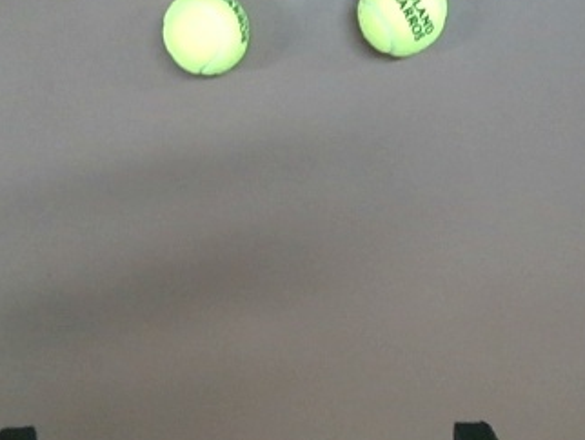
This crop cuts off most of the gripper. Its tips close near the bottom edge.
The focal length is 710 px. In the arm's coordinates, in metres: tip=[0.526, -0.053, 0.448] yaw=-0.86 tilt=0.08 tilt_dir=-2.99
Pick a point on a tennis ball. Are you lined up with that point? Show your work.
Tennis ball: pixel (206, 20)
Going straight down, the gripper lands at: (297, 153)
Error right in the picture ~ -0.066 m
Error up in the picture ~ 0.110 m
Picture right, in the arm's axes = (cos(yaw), sin(yaw)) = (cos(-0.86), sin(-0.86)) = (0.652, -0.758)
Picture up, in the arm's axes = (-sin(yaw), cos(yaw)) = (0.758, 0.652)
Move = error right * picture right + error up * picture up = -0.066 * (0.652, -0.758) + 0.110 * (0.758, 0.652) = (0.040, 0.122) m
New position = tip + move = (0.526, -0.053) + (0.040, 0.122) = (0.566, 0.069) m
Distance to move = sqrt(0.040**2 + 0.122**2) = 0.128 m
Lined up (within 0.02 m)? 0.128 >= 0.02, so no
